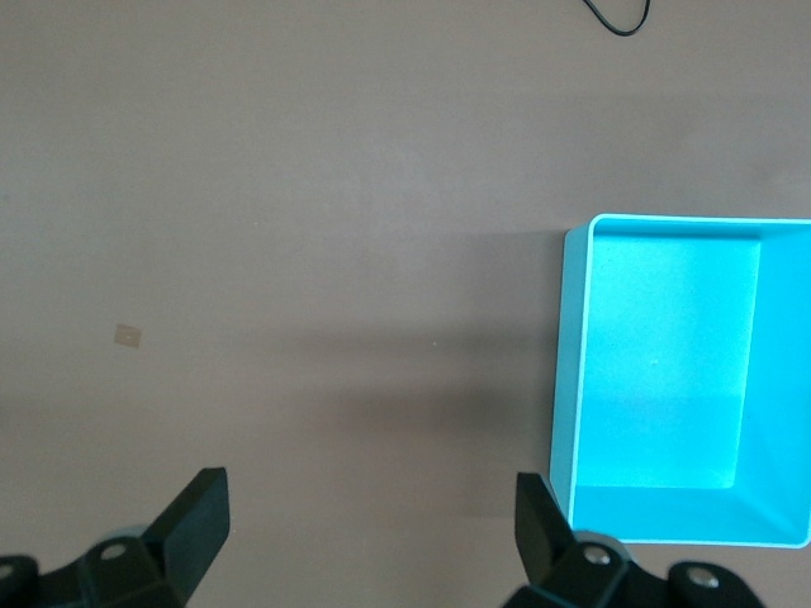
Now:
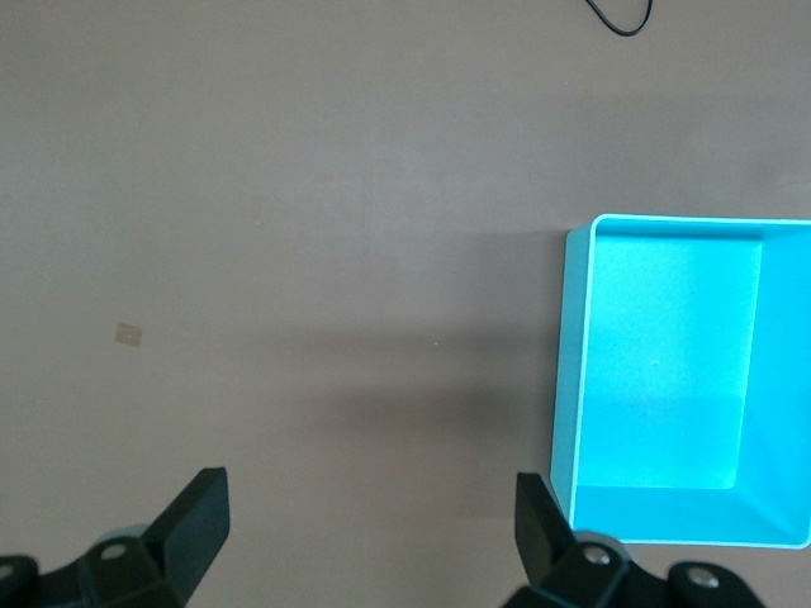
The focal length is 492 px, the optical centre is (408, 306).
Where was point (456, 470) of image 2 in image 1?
[456, 470]
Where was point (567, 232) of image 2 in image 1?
[565, 232]
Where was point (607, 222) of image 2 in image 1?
[605, 222]
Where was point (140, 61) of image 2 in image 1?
[138, 62]
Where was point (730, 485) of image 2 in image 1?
[729, 485]
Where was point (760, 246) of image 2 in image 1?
[759, 245]
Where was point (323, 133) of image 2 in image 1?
[322, 134]
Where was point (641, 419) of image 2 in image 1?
[640, 419]
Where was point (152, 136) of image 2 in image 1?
[151, 137]
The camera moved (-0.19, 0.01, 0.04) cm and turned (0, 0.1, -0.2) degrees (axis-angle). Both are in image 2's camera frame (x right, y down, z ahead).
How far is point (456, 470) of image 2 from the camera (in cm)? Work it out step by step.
In image 1: (456, 470)
Lens distortion: small
Without the rotation = (456, 470) rotated by (0, -0.1, 0.2) degrees = (455, 470)
Parallax in x = 455 - 456 = -1 px, too small to triangulate
Depth by eye ≈ 57.7 cm
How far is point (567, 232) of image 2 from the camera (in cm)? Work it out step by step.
In image 1: (565, 232)
Lens distortion: small
Without the rotation = (565, 232) rotated by (0, -0.1, 0.2) degrees = (564, 233)
Parallax in x = 564 - 567 = -3 px, too small to triangulate
Depth by eye ≈ 54.6 cm
